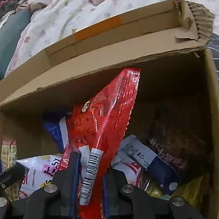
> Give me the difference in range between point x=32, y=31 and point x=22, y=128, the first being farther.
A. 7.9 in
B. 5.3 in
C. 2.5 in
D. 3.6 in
A
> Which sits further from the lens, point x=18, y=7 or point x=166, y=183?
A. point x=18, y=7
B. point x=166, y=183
A
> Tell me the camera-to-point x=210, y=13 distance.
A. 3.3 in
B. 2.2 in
A
